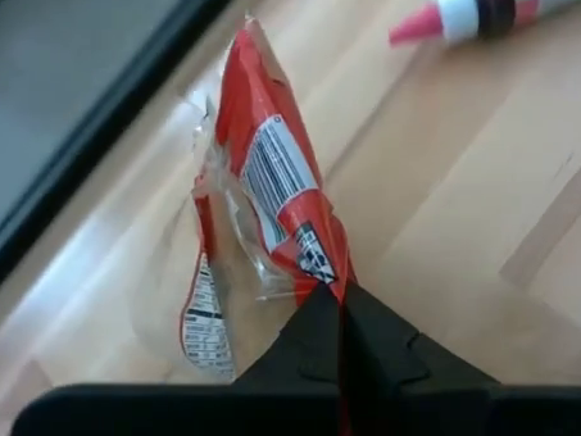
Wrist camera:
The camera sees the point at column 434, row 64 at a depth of 8.3 inches.
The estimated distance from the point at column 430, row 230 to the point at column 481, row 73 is 3.3 inches.
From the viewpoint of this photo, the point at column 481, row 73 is 7.9 inches away.
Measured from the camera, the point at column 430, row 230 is 7.4 inches away.
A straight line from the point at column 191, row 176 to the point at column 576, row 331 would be 8.0 inches long.
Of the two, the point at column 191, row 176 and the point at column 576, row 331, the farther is the point at column 191, row 176.
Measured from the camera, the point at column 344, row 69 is 9.1 inches away.
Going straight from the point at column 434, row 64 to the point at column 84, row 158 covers 8.6 inches.
